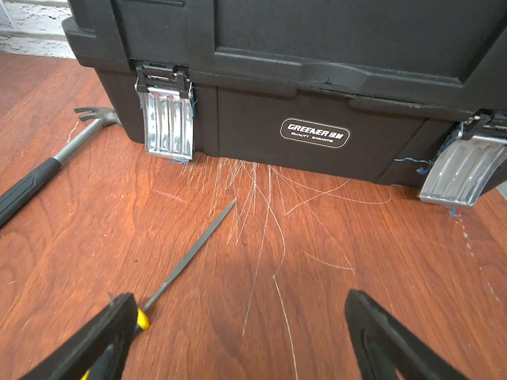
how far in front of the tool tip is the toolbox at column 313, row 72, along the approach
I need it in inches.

4.2 in

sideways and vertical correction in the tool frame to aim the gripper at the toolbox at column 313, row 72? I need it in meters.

Right by 0.048 m / up by 0.082 m

